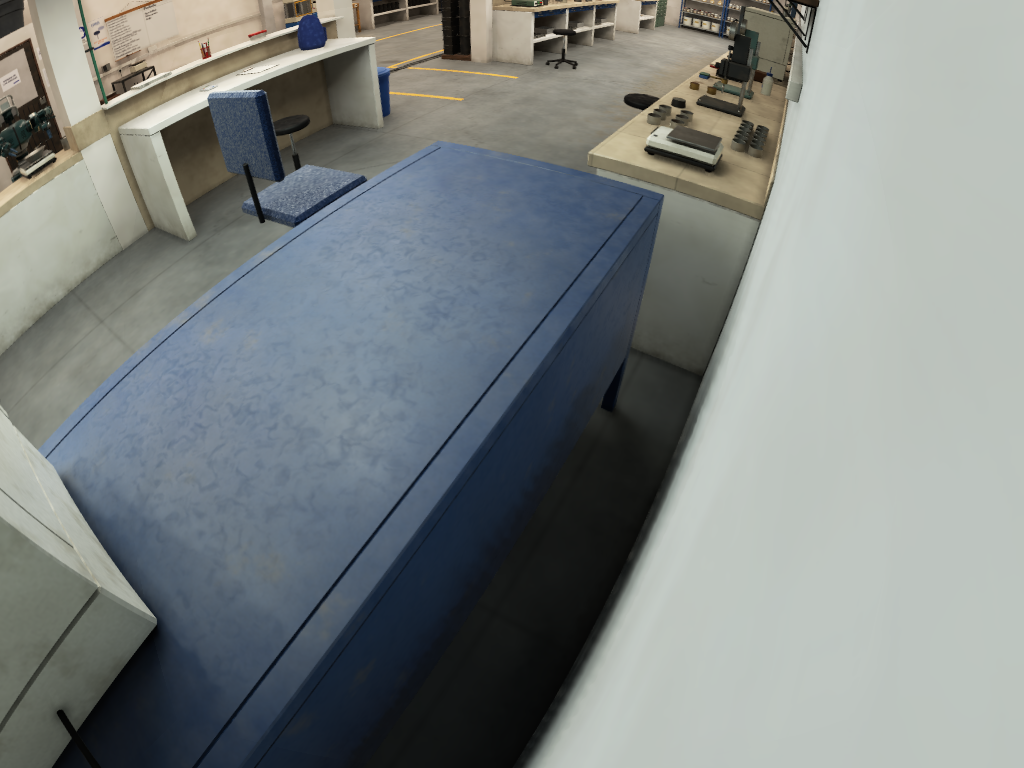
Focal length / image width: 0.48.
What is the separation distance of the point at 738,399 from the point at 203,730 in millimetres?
758

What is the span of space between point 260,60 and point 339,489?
14.627 feet

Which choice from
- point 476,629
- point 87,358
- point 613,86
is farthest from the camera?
point 613,86

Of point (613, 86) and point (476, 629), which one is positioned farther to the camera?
point (613, 86)

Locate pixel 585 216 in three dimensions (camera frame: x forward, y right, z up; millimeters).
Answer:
(1204, 187, 426)

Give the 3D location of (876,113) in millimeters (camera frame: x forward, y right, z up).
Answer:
(187, 195, 145)

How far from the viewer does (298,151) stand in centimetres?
397.8

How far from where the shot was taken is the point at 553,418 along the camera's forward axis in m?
1.103

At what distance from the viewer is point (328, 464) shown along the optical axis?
72.0 cm

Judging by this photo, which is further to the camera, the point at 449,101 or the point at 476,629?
the point at 449,101

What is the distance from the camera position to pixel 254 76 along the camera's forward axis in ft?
9.380

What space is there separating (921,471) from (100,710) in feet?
2.871

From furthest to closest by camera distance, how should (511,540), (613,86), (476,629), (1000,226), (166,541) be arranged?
(613,86), (476,629), (511,540), (166,541), (1000,226)

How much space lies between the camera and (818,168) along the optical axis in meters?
0.382

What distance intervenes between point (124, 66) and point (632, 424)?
396.92 inches

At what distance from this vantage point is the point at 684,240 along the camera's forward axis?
5.713 ft

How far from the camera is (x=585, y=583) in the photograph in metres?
1.533

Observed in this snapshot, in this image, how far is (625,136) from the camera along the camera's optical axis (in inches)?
71.98

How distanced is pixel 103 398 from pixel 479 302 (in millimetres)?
837

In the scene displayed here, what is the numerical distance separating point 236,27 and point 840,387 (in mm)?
11661

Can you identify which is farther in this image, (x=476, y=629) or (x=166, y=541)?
(x=476, y=629)

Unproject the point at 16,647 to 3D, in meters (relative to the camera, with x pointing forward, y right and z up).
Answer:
(0.295, -0.555, -0.295)

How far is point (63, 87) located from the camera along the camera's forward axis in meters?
1.954
